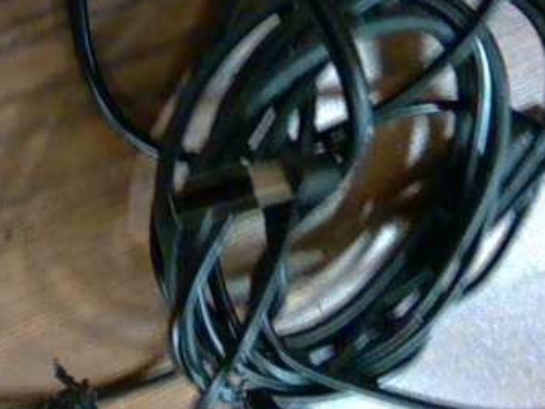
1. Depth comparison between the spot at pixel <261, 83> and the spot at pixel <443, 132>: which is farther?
The spot at pixel <443, 132> is farther.
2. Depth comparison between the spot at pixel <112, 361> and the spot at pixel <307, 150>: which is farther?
The spot at pixel <112, 361> is farther.
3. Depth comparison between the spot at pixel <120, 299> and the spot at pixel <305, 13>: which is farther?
The spot at pixel <120, 299> is farther.
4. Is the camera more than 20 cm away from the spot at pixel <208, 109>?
no
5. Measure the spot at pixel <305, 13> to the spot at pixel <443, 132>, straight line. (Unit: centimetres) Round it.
Looks like 7 cm.
